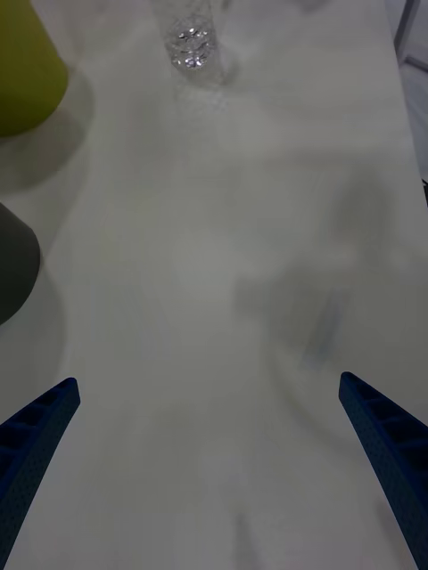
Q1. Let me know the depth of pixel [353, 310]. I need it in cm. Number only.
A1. 33.2

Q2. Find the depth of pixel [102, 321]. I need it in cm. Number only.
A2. 38.3

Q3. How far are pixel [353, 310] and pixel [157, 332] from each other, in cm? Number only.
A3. 19.6

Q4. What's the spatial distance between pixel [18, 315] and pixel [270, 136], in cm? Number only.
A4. 36.8

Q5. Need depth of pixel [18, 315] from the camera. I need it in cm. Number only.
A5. 41.7

